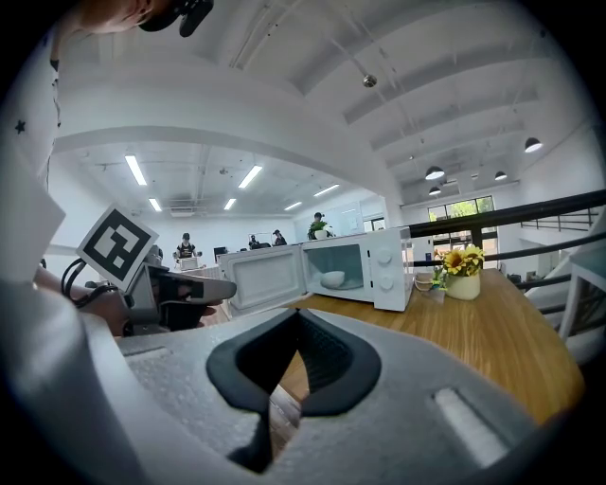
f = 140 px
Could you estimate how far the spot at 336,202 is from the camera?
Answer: 5463 mm.
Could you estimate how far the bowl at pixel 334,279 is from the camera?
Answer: 576 mm.
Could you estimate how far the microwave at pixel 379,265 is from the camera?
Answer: 394 mm.
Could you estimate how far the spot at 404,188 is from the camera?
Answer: 5012 mm.
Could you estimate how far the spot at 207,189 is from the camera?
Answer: 4168 mm.
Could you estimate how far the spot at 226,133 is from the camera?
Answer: 1132 mm.
